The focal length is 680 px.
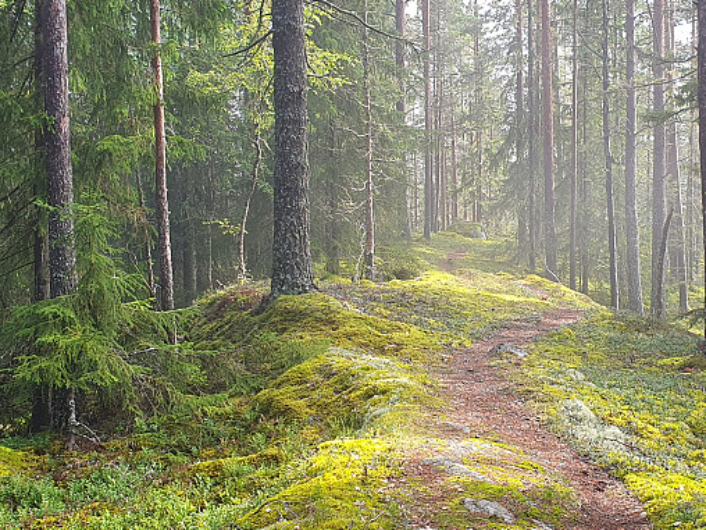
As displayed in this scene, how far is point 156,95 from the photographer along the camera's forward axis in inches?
473

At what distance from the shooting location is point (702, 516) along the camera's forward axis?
5640 mm

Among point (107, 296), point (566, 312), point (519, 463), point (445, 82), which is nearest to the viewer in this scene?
point (519, 463)

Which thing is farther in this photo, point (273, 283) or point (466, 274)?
point (466, 274)

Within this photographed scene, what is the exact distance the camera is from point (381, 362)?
447 inches

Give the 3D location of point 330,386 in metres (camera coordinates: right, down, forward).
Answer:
(-0.29, 1.80, 10.23)

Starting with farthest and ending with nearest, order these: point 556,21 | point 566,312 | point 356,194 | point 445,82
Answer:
point 445,82
point 556,21
point 356,194
point 566,312

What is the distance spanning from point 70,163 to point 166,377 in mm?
3142

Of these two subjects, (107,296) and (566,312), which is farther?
(566,312)

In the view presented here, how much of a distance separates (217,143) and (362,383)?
14104 mm

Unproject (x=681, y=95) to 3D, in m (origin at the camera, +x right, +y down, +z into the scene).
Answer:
(9.52, -4.94, 18.55)

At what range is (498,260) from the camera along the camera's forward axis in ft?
116

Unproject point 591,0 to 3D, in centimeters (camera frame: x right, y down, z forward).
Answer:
(1048, -1160, 2883)

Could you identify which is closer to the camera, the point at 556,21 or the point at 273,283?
the point at 273,283

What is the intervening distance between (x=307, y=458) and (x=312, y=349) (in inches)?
166

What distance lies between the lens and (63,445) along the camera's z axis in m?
9.20

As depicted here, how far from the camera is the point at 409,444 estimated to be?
7423 mm

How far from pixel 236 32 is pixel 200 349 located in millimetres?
10909

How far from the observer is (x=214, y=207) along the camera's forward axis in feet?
76.9

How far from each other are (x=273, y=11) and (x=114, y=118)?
4.31 meters

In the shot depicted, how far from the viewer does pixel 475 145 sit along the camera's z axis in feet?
159

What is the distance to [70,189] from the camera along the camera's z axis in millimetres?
9803

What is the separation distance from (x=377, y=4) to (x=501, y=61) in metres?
21.2
